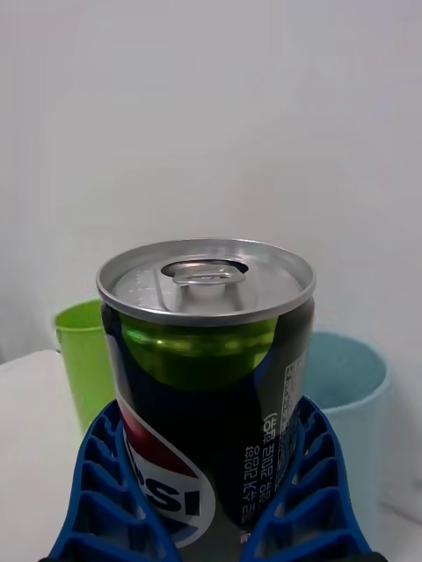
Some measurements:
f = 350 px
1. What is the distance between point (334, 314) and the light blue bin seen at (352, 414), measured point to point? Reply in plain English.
The segment joining point (334, 314) and the light blue bin seen at (352, 414) has a length of 15.6 centimeters.
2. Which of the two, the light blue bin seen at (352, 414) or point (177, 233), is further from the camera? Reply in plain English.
Of the light blue bin seen at (352, 414) and point (177, 233), the one farther from the camera is point (177, 233).
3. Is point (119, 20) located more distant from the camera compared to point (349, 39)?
Yep.
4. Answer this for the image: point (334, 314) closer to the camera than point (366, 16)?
Nope.
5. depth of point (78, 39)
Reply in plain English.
Measured from the camera, point (78, 39) is 56.2 centimeters away.
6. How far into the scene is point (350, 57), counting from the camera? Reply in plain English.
Point (350, 57) appears at a camera distance of 32.0 centimeters.
